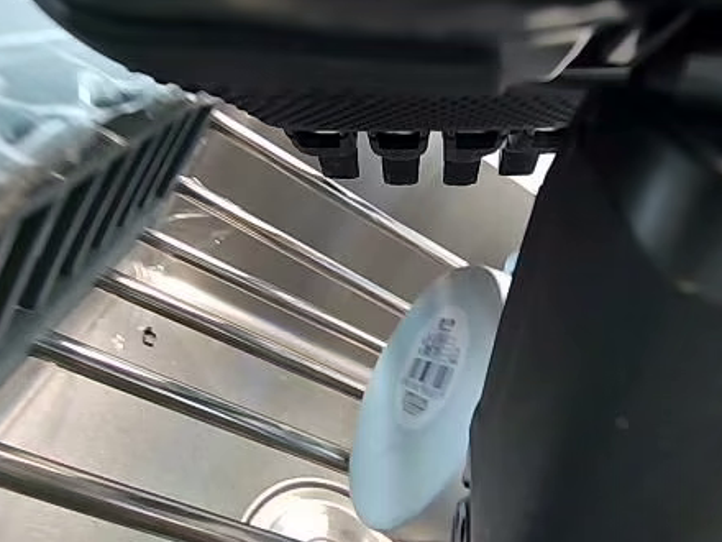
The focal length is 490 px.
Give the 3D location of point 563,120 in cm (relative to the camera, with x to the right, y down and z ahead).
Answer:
(3.1, -2.3, 7.2)

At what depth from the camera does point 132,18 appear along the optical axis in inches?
1.91

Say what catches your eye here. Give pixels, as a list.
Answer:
- barcode sticker (434, 350)

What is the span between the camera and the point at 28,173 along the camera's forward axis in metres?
0.11

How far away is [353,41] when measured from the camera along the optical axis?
0.05 m

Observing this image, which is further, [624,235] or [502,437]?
[502,437]

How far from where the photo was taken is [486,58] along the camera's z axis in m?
0.05

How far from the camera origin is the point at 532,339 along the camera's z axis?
0.06 meters

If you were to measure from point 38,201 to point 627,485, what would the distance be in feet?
0.40

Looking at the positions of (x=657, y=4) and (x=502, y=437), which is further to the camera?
(x=502, y=437)

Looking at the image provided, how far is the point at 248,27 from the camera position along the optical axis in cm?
4.7

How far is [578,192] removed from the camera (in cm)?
5.1

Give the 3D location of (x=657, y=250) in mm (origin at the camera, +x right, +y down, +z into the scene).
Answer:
(26, -2, 41)

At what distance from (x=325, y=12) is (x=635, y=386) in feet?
0.15

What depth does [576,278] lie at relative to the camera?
0.05 meters

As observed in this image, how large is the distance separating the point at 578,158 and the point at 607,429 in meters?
0.03
